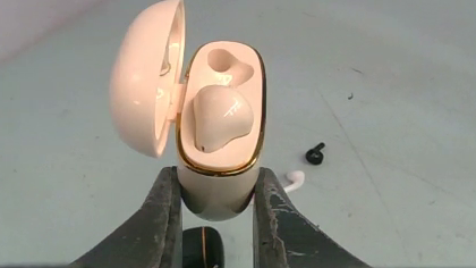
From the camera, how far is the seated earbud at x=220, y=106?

approx. 5 in

